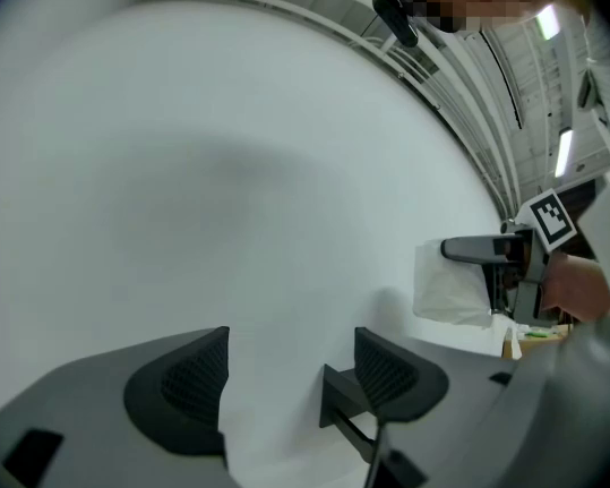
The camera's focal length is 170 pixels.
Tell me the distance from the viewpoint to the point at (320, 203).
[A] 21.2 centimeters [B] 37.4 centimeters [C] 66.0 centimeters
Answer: [A]
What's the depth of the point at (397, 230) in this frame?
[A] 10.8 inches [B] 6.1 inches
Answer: [A]
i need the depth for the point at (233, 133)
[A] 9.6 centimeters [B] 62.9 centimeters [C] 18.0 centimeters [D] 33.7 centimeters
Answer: [C]
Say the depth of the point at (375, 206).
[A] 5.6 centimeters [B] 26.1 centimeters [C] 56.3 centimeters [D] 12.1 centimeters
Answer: [B]
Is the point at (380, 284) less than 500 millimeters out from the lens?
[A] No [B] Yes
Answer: [B]
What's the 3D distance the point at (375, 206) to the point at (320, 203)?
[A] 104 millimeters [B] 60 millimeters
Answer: [A]
